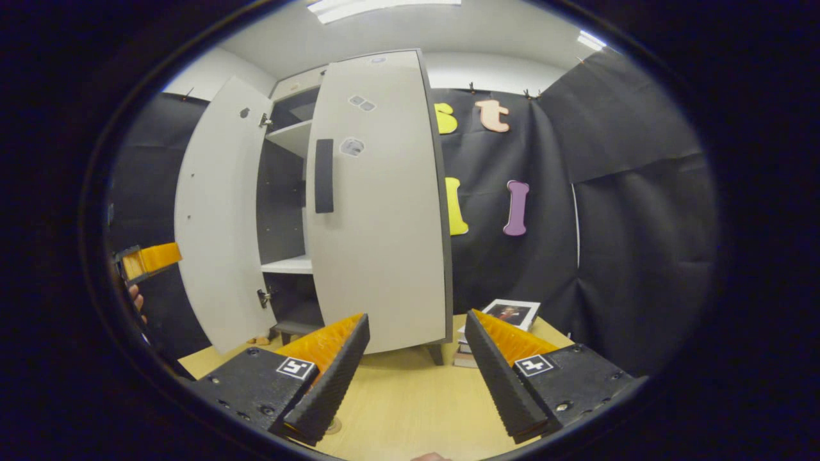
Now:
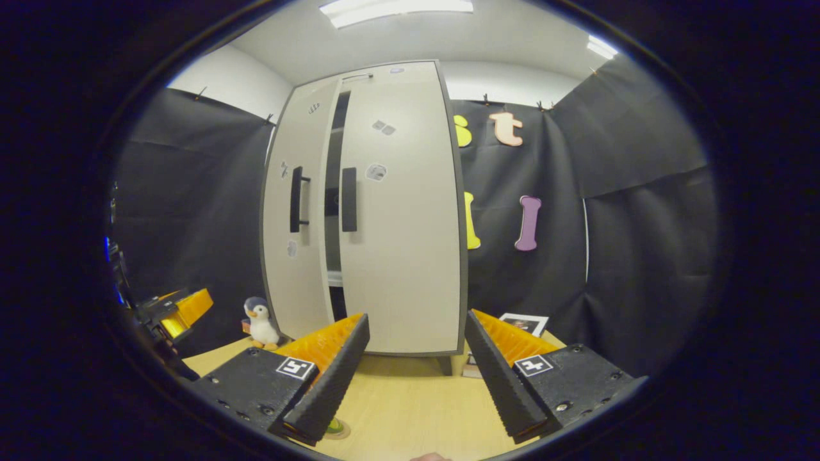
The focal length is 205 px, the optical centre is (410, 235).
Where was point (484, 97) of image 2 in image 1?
[470, 85]
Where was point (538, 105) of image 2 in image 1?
[525, 93]
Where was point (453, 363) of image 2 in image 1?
[444, 352]
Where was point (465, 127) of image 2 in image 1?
[450, 114]
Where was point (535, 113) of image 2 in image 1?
[522, 101]
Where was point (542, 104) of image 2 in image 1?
[529, 92]
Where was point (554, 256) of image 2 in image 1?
[544, 241]
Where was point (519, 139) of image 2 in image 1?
[505, 126]
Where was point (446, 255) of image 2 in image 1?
[428, 238]
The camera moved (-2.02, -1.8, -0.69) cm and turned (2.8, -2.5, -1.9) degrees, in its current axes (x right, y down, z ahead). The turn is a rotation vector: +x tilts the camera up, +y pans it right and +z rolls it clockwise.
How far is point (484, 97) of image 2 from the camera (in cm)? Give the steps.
In image 1: (470, 85)
Lens distortion: too large to triangulate
Depth by eye: about 91.0 cm
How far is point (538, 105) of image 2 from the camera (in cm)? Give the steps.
In image 1: (525, 93)
Lens distortion: too large to triangulate
Depth by eye: about 81.9 cm
